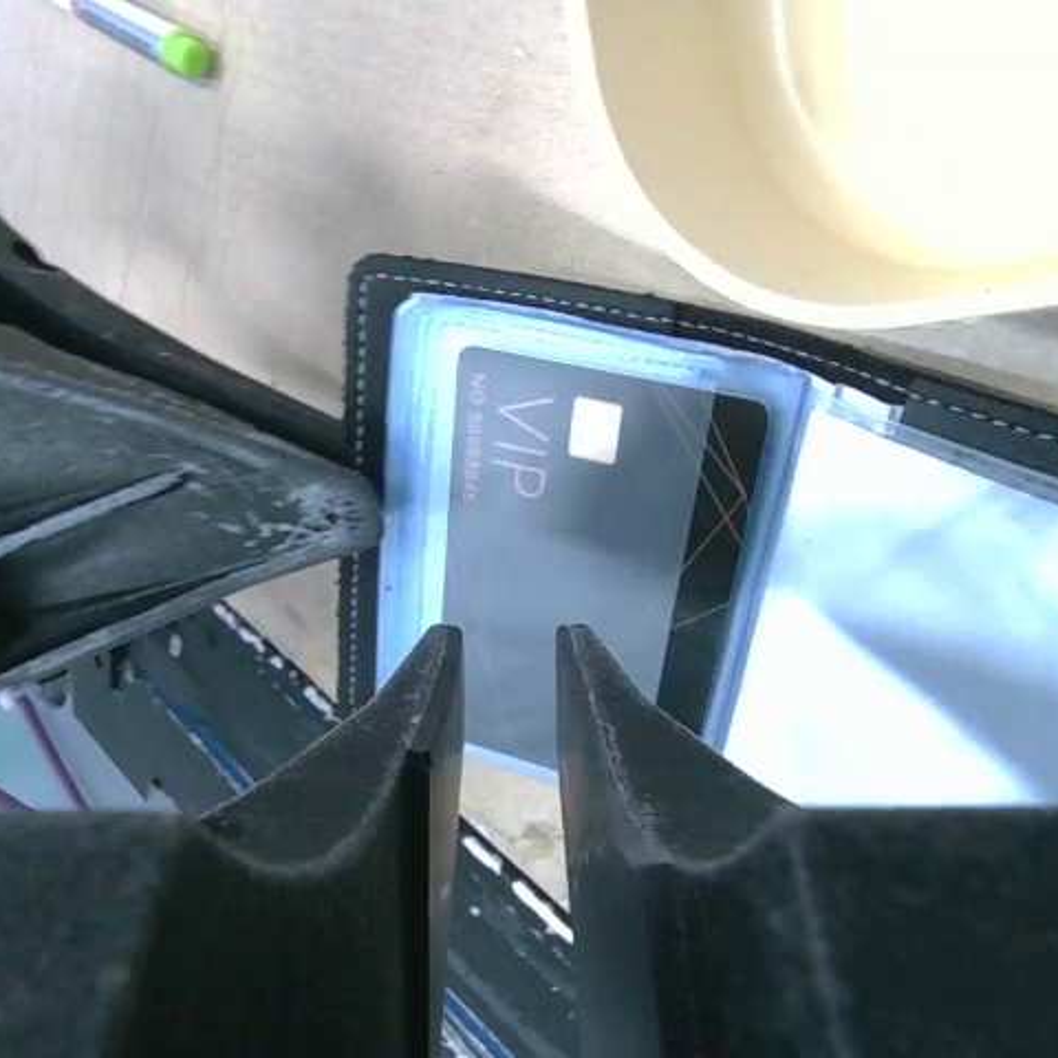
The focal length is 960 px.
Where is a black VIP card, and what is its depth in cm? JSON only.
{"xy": [607, 461], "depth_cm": 16.5}
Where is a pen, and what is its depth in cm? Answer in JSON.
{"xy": [186, 49], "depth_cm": 23.4}
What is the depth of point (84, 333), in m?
0.174
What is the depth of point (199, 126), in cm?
25.3
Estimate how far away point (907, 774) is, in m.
0.157
